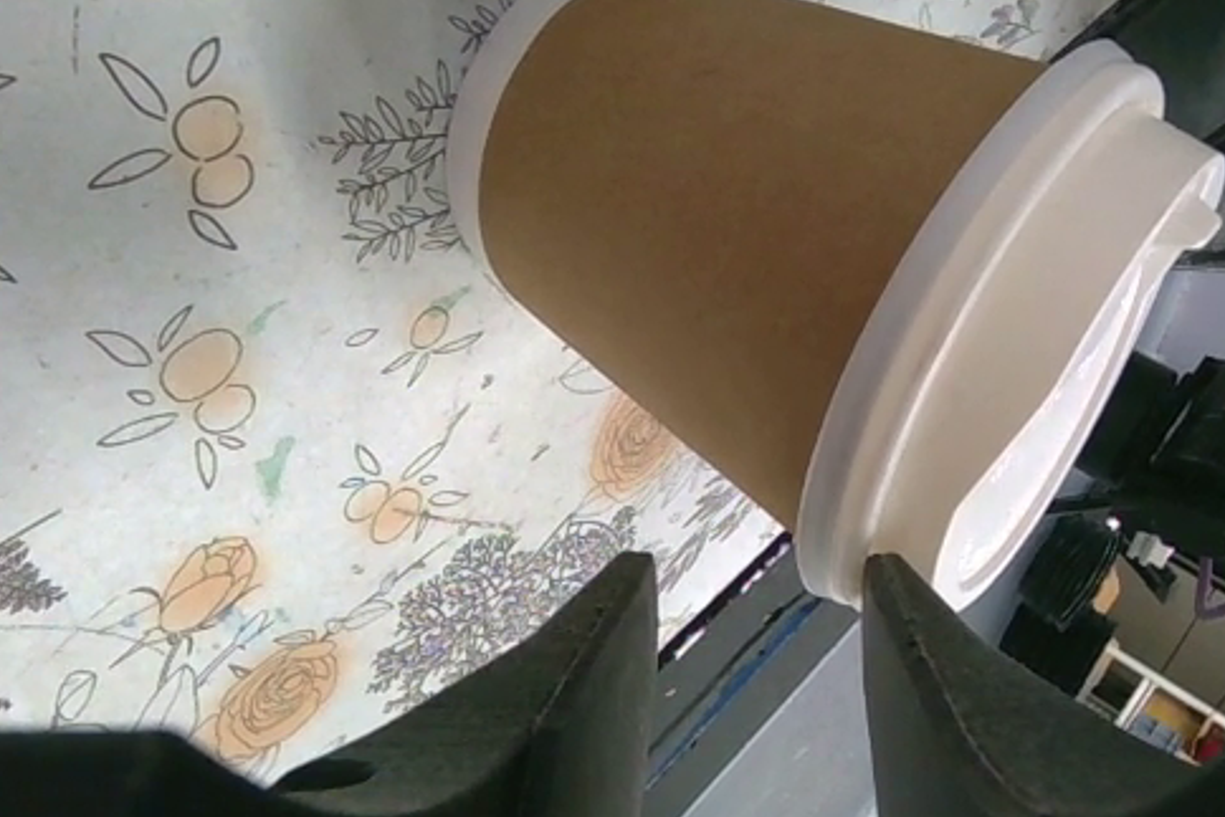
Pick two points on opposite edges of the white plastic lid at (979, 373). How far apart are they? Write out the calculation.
Actual size ≈ 7.8 cm
Opposite edges: (841, 601), (1158, 81)
Size in pixels = √((1158 − 841)² + (601 − 81)²) = 609 px
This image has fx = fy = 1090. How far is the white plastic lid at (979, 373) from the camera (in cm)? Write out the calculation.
Depth = focal length × actual size ÷ size in pixels = 1090 × 7.8 ÷ 609 = 14.0 cm
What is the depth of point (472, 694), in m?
0.094
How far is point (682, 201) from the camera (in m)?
0.146
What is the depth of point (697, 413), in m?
0.153
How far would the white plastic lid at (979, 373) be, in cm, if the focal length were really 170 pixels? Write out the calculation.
Depth = focal length × actual size ÷ size in pixels = 170 × 7.8 ÷ 609 = 2.2 cm
